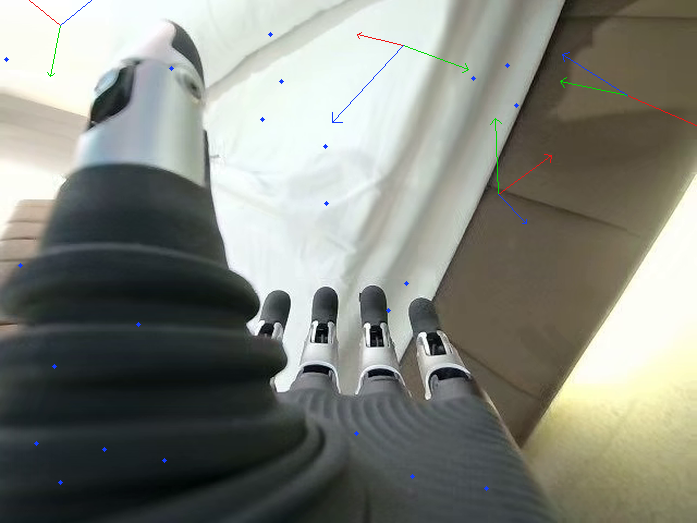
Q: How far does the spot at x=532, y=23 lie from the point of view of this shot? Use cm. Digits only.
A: 36.5
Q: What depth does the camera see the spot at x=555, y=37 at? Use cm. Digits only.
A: 38.3
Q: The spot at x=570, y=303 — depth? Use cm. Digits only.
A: 39.3
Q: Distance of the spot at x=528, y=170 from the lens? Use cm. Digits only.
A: 41.5
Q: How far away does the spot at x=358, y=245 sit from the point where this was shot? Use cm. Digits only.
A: 43.3
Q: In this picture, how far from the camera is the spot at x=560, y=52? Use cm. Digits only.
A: 38.2
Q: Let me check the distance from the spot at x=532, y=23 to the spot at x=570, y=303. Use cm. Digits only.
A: 33.1
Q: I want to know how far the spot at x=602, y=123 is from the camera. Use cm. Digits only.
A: 36.1
